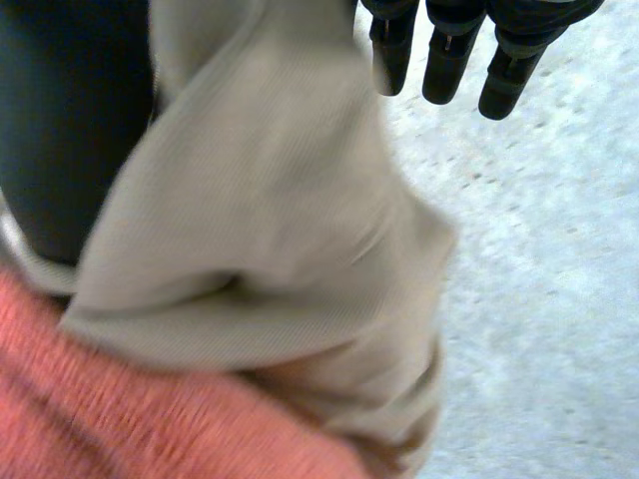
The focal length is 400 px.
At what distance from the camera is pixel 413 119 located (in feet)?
1.77

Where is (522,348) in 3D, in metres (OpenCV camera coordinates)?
(0.264, 0.144, 0.500)

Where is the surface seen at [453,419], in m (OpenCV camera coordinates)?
(0.176, 0.235, 0.500)

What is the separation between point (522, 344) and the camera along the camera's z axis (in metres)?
0.50

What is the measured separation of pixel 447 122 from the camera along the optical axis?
536mm

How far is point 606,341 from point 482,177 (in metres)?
0.26

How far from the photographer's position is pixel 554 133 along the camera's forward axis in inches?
20.47

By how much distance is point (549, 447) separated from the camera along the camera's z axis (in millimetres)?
486

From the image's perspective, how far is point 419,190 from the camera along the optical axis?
530 millimetres

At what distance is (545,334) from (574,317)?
4.2cm

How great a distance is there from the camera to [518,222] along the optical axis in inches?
20.25

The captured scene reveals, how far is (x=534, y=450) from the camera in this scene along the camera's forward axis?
1.600 feet

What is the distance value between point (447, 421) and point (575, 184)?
351mm

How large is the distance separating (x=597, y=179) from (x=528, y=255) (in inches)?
5.33

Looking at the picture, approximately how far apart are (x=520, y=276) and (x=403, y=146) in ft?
0.76

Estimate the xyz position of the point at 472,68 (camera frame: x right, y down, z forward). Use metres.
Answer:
(0.216, -0.231, 0.538)

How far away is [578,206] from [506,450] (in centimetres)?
32.6

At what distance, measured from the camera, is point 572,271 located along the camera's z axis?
1.646 ft
